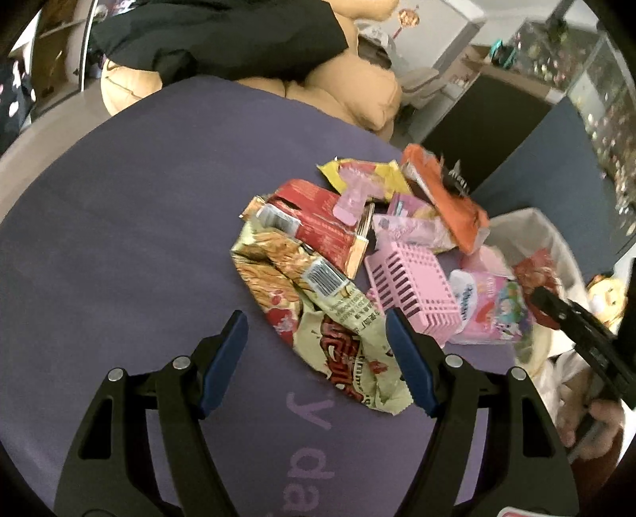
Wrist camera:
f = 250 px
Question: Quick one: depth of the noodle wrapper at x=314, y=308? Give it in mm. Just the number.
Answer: 134

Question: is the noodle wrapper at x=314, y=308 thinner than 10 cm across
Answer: Yes.

